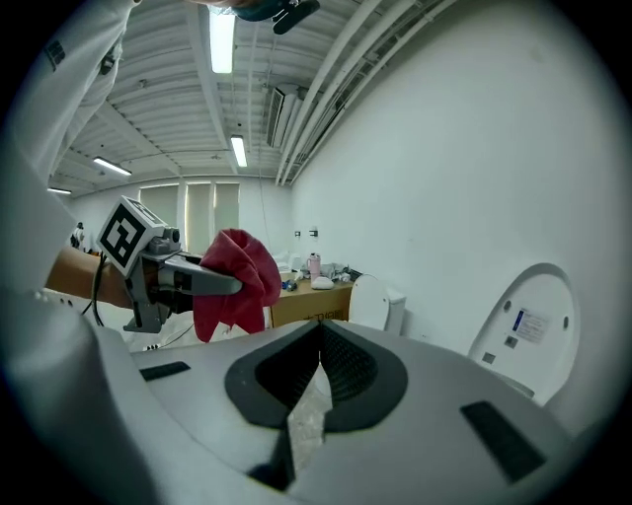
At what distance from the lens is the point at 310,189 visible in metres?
2.687

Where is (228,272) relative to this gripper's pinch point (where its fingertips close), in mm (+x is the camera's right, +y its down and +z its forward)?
(-108, -20, 69)

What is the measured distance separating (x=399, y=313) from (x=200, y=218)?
505.6 cm

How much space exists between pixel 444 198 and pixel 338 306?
40.82 inches

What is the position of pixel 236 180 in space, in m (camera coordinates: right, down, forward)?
(-2.433, -2.019, 3.949)

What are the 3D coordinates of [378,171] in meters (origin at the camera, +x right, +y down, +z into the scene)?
(0.501, -0.626, 1.084)

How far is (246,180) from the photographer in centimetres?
402.7

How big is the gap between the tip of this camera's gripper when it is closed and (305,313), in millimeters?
1045

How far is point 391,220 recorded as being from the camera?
1001 mm

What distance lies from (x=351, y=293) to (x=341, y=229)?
0.788 metres

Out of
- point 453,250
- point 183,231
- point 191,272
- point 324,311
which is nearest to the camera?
point 191,272

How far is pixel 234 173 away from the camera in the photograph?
3681 mm

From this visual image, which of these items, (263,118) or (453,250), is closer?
(453,250)

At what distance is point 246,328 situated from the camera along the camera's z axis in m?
0.197

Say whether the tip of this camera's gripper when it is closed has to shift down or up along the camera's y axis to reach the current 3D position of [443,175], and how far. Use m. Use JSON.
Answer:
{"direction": "up", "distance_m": 0.444}

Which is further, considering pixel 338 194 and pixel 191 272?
pixel 338 194

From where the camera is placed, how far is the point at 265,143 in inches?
103.83

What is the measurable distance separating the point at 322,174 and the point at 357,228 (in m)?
1.274

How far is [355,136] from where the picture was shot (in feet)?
4.360

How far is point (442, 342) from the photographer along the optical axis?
0.594m

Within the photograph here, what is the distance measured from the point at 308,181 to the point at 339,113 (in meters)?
1.513

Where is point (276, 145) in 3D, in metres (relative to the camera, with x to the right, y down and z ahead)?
(-0.765, -1.905, 2.395)

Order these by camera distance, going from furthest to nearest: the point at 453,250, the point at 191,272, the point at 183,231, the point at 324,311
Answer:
the point at 183,231, the point at 324,311, the point at 453,250, the point at 191,272

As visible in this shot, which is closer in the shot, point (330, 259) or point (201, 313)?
point (201, 313)

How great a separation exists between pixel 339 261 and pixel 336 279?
0.440 m

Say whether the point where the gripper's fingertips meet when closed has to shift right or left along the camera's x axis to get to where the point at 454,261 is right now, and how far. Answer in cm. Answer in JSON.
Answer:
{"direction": "right", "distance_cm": 70.0}

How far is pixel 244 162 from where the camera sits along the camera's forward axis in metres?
2.795
